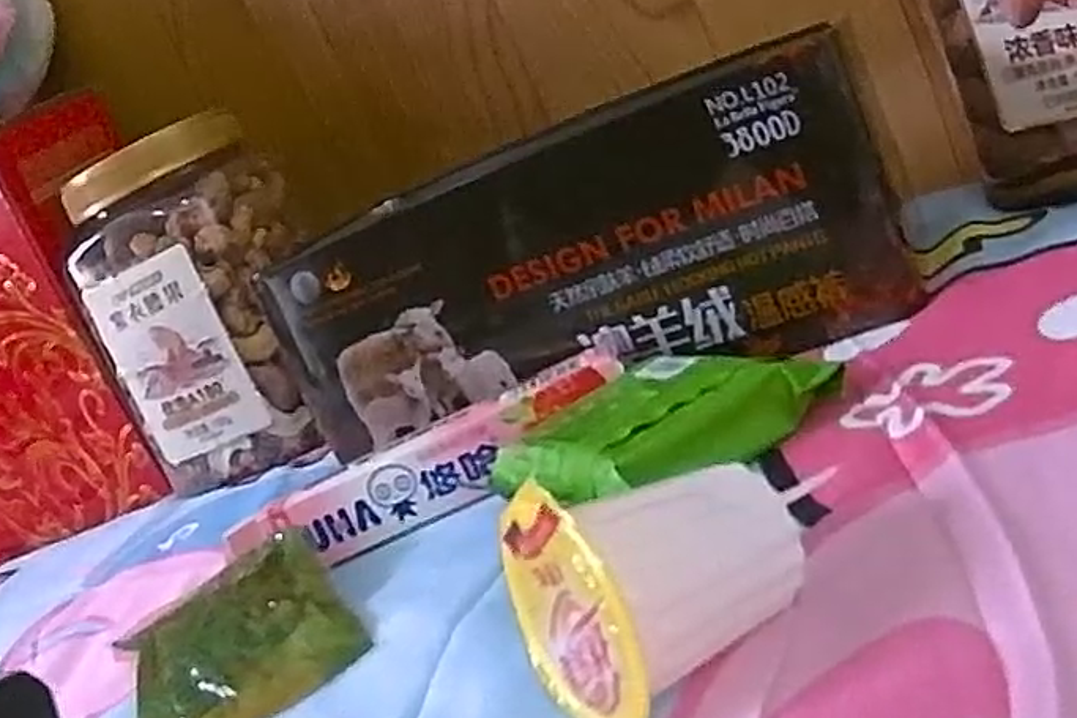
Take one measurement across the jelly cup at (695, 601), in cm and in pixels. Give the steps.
Real size ~ 5.2 cm
Opposite edges: (516, 620), (797, 591)
Size in pixels = sqrt((797 - 516)**2 + (620 - 591)**2) = 282 px
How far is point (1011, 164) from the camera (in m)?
0.398
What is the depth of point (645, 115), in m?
0.321
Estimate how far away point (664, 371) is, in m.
0.317
